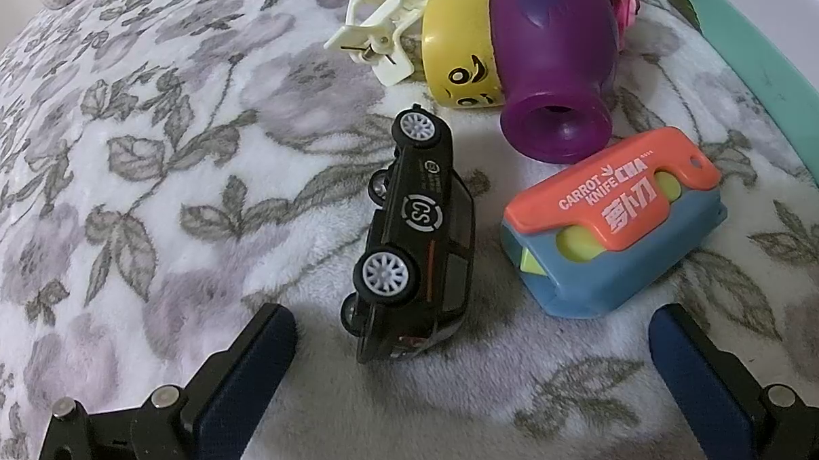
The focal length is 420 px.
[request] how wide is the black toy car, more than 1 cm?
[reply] Yes
